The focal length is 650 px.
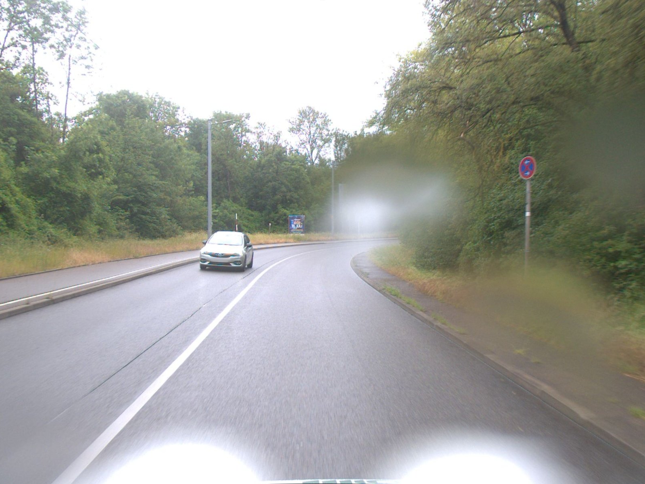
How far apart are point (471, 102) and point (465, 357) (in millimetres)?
7429

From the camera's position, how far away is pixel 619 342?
7740 millimetres

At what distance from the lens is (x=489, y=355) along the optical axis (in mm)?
8679

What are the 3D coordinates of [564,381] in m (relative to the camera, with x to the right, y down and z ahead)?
(2.52, 1.38, 6.79)

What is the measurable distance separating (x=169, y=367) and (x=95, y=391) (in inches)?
52.8

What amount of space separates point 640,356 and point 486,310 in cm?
550

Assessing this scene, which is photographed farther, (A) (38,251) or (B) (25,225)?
(B) (25,225)

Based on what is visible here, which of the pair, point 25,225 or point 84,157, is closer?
point 25,225

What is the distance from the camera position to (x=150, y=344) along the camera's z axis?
358 inches

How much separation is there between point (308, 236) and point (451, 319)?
65053mm

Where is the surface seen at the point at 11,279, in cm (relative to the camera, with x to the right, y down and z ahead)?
(-834, 96, 1742)

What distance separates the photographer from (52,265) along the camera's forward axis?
71.1 feet

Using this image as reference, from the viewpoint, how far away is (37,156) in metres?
28.6

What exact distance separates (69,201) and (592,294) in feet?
77.2

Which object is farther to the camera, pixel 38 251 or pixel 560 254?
pixel 38 251

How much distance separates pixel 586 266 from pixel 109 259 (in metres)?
19.5

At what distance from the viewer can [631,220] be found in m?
12.7

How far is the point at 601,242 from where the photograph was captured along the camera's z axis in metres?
12.7

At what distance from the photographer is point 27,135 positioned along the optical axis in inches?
1290

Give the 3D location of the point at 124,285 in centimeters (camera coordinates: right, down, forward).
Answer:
(-531, 111, 1741)

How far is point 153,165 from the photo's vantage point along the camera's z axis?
141ft

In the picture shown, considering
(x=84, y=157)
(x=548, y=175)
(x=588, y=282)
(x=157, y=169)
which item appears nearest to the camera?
(x=588, y=282)

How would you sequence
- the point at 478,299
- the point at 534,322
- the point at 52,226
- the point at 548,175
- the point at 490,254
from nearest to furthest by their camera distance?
the point at 534,322, the point at 478,299, the point at 548,175, the point at 490,254, the point at 52,226
